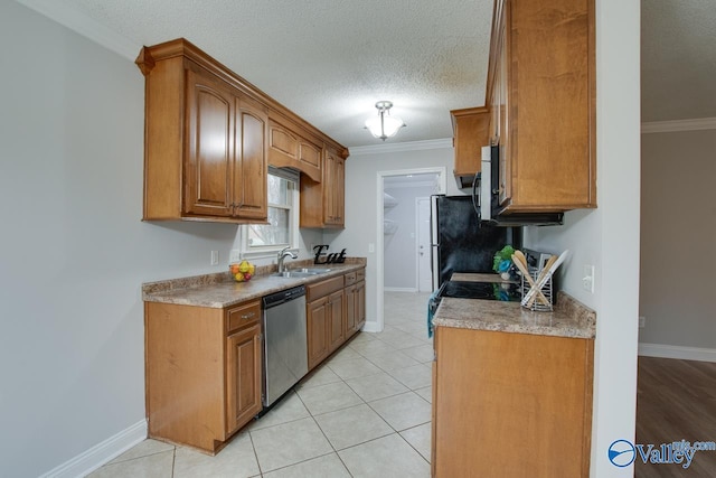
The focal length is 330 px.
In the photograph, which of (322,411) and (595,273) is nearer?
(595,273)

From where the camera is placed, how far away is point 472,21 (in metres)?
1.82

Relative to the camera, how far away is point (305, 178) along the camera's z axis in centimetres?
398

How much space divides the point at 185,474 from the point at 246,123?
2.32 meters

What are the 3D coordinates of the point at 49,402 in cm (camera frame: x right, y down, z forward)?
(-155, 82, 168)

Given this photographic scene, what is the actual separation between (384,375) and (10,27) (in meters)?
3.27

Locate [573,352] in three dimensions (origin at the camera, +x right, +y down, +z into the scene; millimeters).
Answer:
(868, 455, 1342)

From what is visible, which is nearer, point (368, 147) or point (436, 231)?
point (436, 231)

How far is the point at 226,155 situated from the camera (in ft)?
7.82

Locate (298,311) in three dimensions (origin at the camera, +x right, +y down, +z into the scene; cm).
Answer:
(-49, 60, 273)

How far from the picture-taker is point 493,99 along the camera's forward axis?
2203 millimetres

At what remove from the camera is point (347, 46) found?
206 cm

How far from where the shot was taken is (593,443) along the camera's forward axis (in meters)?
1.30

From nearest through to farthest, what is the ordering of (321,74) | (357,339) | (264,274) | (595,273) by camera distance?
(595,273), (321,74), (264,274), (357,339)

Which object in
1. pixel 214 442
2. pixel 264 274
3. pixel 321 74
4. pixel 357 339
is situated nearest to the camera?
pixel 214 442

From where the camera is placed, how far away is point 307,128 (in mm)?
3484

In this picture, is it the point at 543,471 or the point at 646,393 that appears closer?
the point at 543,471

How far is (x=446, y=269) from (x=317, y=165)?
187 centimetres

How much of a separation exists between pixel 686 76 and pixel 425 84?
6.30 feet

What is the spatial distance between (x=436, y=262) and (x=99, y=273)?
2862 millimetres

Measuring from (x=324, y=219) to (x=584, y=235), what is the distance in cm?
289

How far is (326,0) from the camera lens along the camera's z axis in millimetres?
1670

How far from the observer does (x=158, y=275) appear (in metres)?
2.22
